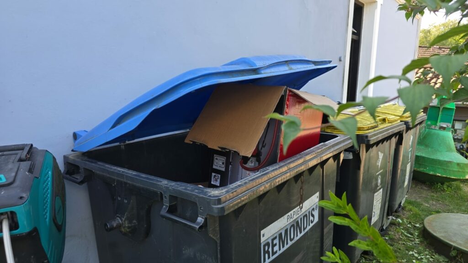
the cardboard box flap near (235, 117) → the gray wheelie bin near (404, 164) length:
2.0 m.
the large waste container near (366, 176) span:
1.0 m.
the cardboard box flap near (235, 117) measured width:
0.4 m.
distance from camera to the gray wheelie bin near (404, 164):
3.0 m.
the gray wheelie bin near (404, 164) len:
0.9 m.
the yellow bin lid near (365, 122) observed depth:
2.2 m.
the metal chain near (301, 191) size along longest axis:
0.2 m.
